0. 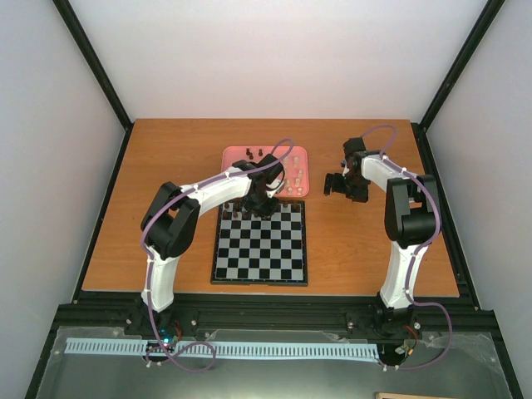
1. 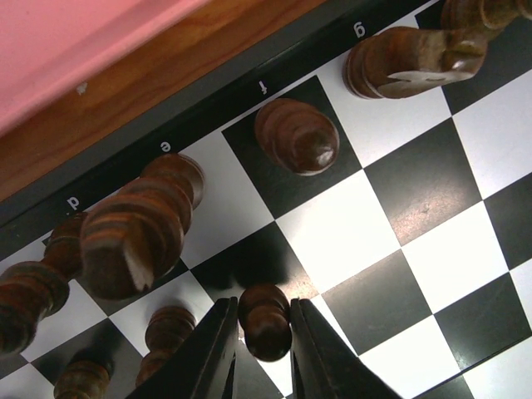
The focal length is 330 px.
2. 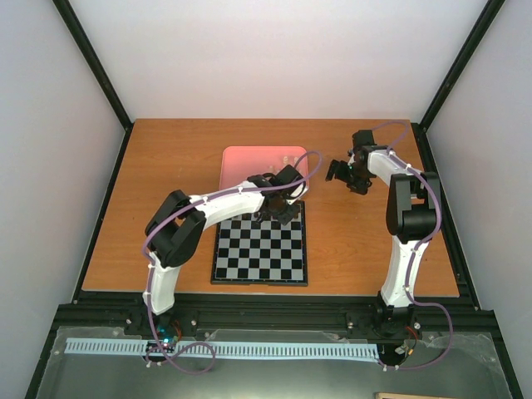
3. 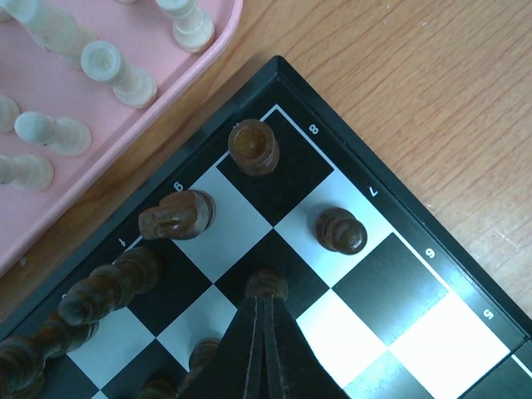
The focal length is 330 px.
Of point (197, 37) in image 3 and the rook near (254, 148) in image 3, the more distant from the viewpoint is point (197, 37) in image 3.
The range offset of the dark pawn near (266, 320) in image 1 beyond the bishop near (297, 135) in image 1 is 1.1 inches.
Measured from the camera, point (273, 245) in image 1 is 4.1 inches away.
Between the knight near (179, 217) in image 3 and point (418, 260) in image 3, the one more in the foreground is the knight near (179, 217) in image 3.
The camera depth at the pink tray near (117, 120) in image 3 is 5.4 inches.
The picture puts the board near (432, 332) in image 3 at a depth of 4.8 inches.
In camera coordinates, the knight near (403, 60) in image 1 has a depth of 2.4 inches.
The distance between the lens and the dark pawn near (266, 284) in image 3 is 4.5 inches.
